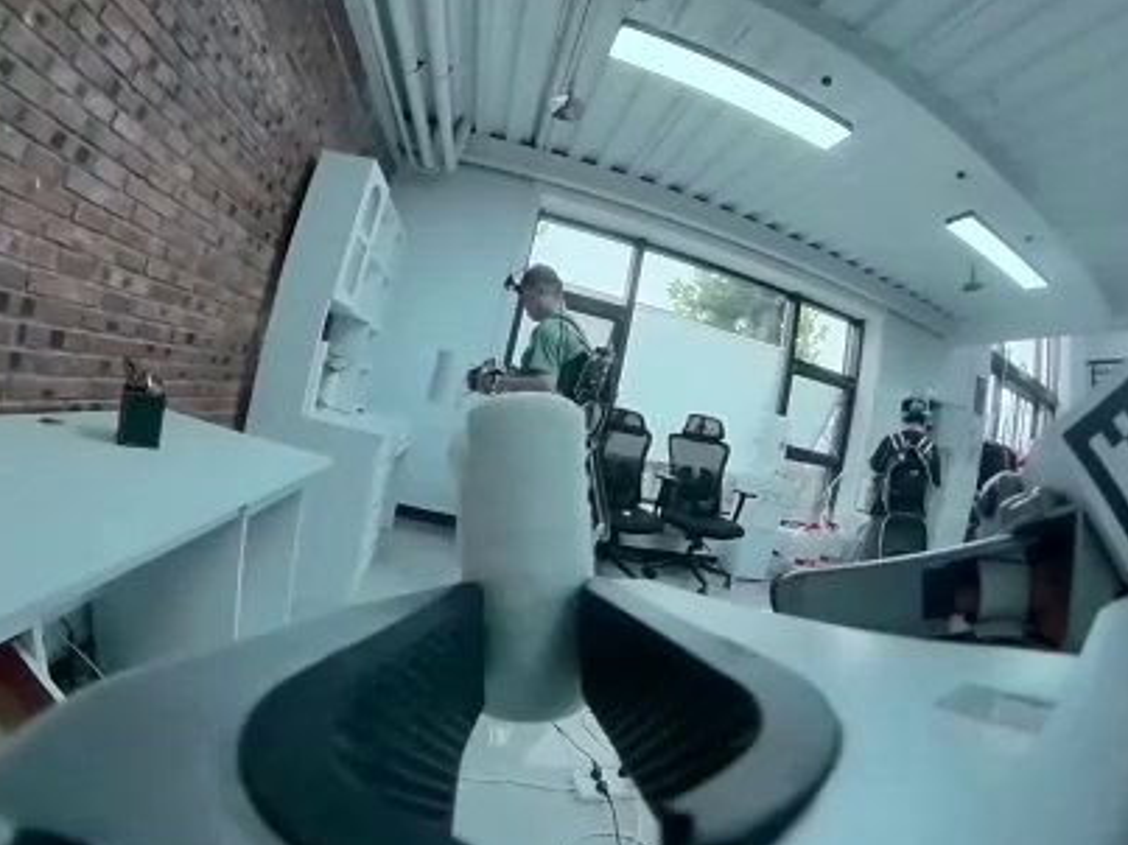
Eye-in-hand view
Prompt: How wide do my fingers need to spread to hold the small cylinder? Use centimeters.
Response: 3.4

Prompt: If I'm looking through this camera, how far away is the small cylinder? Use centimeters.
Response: 10.2

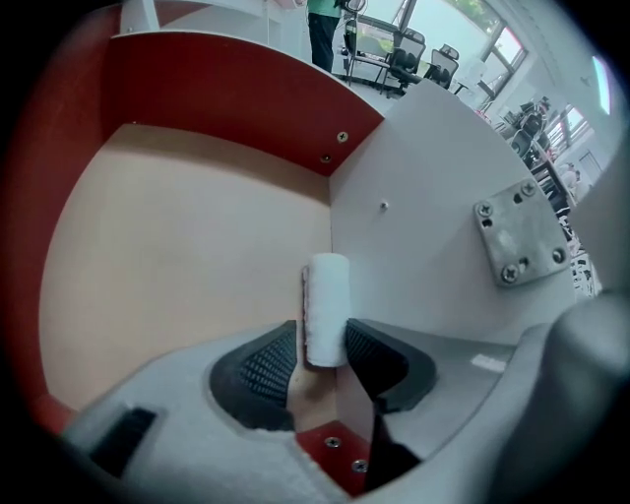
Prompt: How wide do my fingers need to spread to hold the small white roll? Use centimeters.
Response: 3.5

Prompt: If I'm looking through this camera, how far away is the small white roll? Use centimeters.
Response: 10.2

